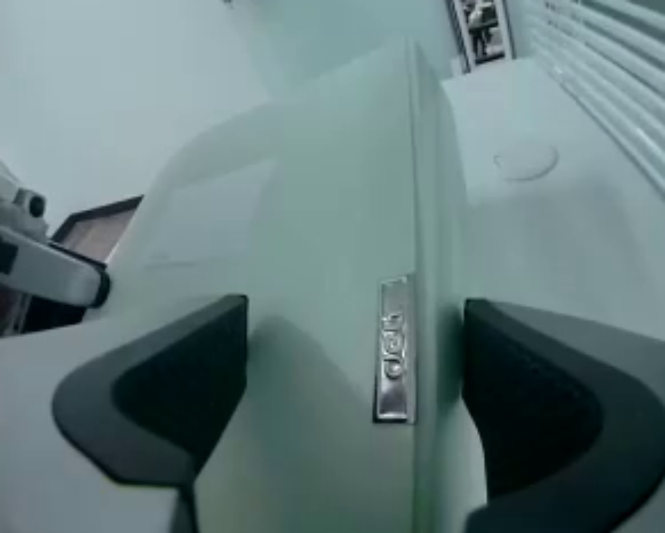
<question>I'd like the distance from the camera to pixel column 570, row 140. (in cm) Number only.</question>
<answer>25.8</answer>
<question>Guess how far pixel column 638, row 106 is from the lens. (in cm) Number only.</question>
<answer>20.4</answer>
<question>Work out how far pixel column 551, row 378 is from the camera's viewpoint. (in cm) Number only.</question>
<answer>6.5</answer>
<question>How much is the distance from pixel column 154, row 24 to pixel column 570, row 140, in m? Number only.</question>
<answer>1.785</answer>
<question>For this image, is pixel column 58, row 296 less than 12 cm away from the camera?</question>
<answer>no</answer>
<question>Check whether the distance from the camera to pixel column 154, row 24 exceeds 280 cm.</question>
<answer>no</answer>
